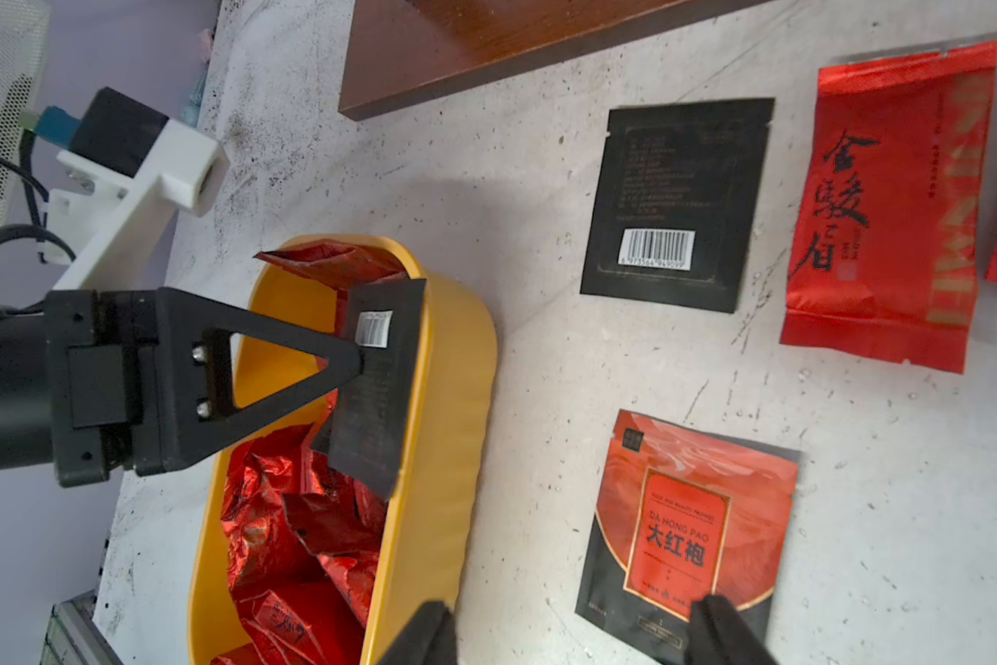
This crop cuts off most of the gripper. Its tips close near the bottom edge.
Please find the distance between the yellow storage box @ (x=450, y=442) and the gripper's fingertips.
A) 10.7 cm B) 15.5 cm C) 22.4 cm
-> B)
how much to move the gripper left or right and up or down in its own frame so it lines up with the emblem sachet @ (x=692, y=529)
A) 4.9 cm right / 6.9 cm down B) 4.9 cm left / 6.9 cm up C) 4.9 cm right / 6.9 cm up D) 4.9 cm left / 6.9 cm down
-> A)
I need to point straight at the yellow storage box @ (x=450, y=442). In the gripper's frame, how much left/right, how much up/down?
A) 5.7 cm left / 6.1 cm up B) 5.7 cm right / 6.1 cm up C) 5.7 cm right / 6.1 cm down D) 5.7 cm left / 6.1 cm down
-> D)
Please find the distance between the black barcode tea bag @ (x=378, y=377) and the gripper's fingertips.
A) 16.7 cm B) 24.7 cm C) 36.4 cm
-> A)
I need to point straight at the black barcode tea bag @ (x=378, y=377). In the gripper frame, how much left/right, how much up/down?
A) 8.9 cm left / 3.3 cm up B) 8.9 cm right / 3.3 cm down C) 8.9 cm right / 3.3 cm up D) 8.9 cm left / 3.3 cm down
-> D)
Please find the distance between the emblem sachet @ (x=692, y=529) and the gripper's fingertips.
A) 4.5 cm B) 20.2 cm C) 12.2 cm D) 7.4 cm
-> C)
